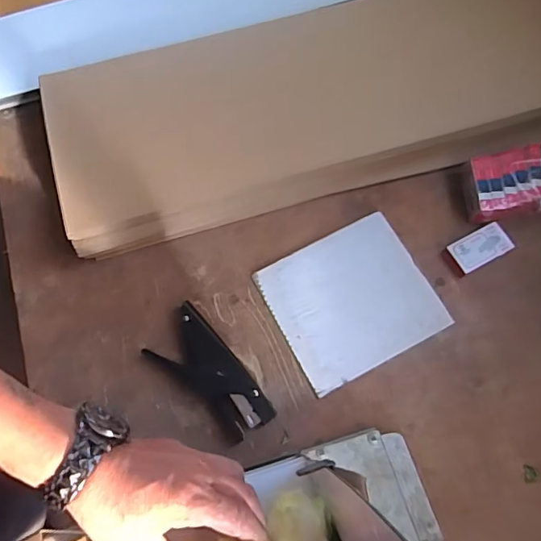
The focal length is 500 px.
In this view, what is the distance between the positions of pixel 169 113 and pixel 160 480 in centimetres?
39.6

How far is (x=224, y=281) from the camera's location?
1.905ft

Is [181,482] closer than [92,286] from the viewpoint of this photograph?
Yes

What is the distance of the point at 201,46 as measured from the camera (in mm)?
581

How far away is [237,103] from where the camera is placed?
1.881 ft

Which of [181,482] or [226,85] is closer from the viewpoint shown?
[181,482]

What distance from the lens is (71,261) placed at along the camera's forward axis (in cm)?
57.2

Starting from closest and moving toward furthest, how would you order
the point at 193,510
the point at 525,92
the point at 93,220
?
1. the point at 193,510
2. the point at 93,220
3. the point at 525,92

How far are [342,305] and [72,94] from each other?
1.296 ft

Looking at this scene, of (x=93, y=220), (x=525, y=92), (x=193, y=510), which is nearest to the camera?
(x=193, y=510)

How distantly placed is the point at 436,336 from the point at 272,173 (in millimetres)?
255

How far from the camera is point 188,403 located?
1.763 feet

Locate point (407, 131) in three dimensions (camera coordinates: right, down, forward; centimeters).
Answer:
(15.1, -15.5, 55.5)

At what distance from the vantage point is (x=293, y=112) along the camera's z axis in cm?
57.2

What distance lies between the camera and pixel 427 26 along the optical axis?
58.7 cm

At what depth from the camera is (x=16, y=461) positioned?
31.4 cm

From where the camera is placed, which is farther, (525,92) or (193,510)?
(525,92)

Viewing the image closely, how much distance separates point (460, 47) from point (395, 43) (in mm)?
74

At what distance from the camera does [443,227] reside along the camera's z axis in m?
0.61

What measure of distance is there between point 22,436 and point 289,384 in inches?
11.55

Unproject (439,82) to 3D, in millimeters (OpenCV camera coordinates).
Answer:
(191, -214, 569)

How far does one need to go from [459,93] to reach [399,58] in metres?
0.08

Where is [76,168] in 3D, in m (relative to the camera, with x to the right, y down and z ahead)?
(-0.214, -0.113, 0.529)
